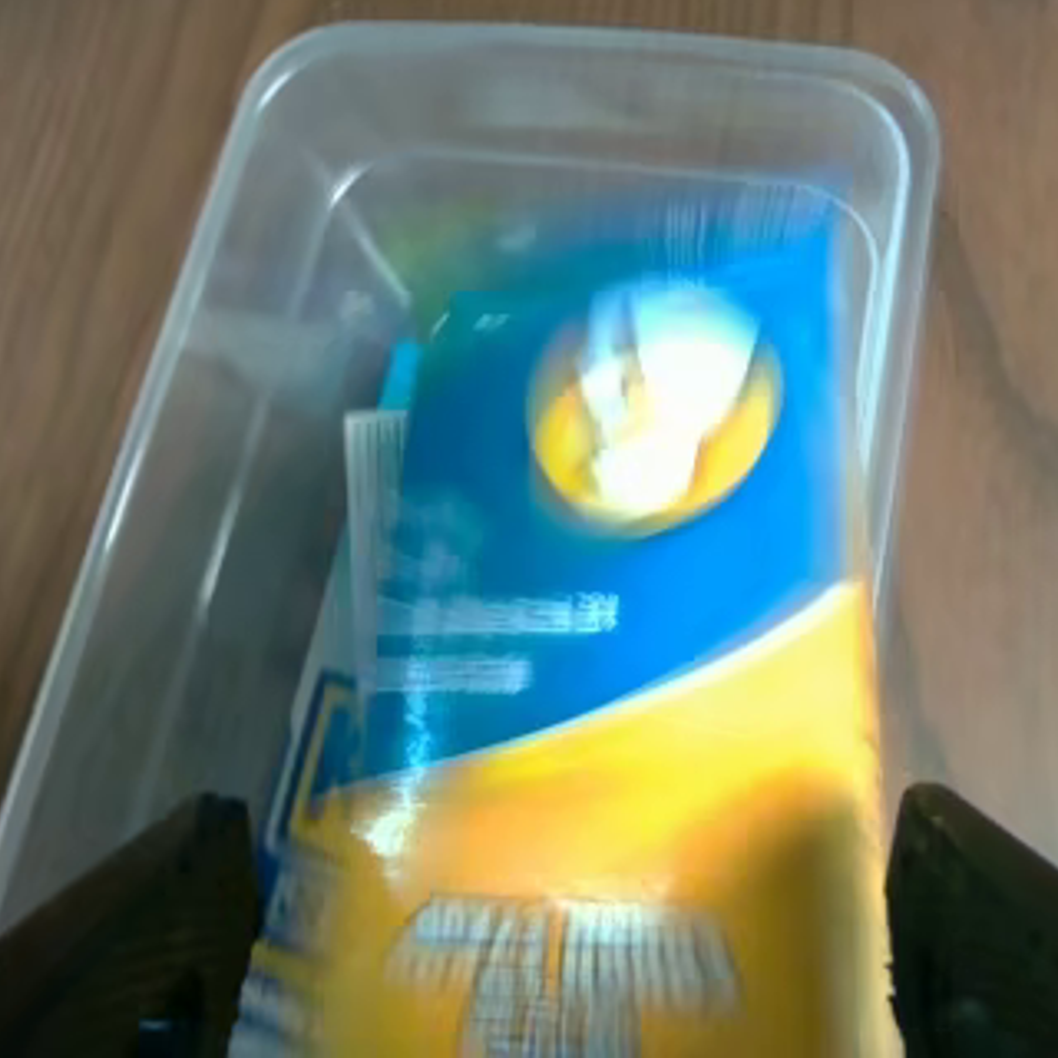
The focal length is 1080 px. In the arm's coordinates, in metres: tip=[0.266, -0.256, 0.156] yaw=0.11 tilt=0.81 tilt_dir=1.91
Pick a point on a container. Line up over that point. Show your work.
Container: at (811, 114)
Where the gripper would land: (703, 835)
Error right in the image: about 0.037 m
Error up in the image: about 0.189 m
Image right, in the arm's axes = (cos(yaw), sin(yaw)) = (cos(0.11), sin(0.11)) = (0.994, 0.110)
Image up, in the arm's axes = (-sin(yaw), cos(yaw)) = (-0.110, 0.994)
Move = error right * image right + error up * image up = 0.037 * (0.994, 0.110) + 0.189 * (-0.110, 0.994) = (0.016, 0.192) m
Goal = tip + move = (0.266, -0.256) + (0.016, 0.192) = (0.282, -0.064) m
Length of the move = sqrt(0.016^2 + 0.192^2) = 0.193 m
Lined up before moving (within 0.02 m)? 0.193 >= 0.02, so no
